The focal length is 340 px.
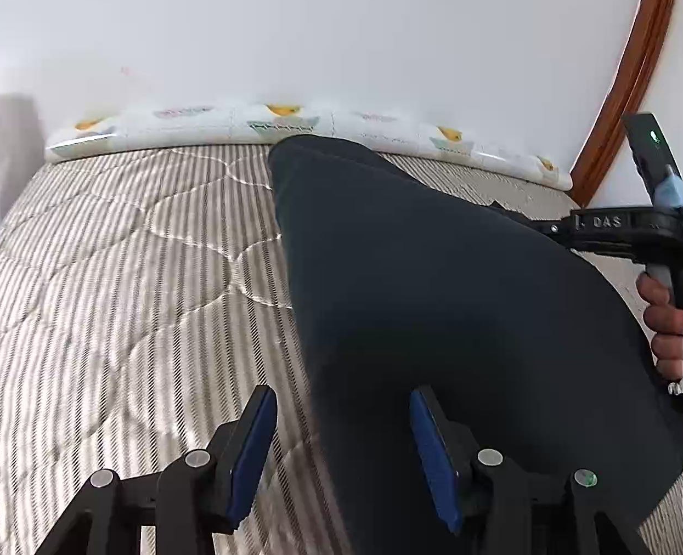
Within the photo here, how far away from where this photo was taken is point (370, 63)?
386 mm

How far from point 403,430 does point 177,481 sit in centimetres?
8.5

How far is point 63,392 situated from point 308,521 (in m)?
0.151

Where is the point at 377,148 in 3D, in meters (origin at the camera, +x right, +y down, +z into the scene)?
(0.048, -0.173, 0.425)

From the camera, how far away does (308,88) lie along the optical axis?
38.8 cm

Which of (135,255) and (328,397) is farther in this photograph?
(135,255)

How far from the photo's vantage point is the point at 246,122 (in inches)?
13.85

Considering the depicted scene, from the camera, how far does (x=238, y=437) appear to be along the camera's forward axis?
8.4 centimetres

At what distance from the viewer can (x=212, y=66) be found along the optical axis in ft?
1.072

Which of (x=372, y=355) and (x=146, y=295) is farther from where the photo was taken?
(x=146, y=295)

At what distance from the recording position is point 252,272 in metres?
0.228

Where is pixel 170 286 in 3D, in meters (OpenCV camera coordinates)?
(-0.113, 0.004, 0.204)

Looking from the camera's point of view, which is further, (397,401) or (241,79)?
(241,79)

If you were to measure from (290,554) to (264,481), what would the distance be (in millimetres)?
39

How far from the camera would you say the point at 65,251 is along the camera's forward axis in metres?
0.200

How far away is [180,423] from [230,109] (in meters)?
0.347

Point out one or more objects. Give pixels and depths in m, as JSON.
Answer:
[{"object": "dark navy garment", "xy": [435, 300], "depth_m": 0.157}, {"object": "white patterned bolster", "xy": [293, 124], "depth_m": 0.371}, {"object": "striped bed", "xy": [128, 300], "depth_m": 0.188}]

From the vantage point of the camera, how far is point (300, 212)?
0.667ft
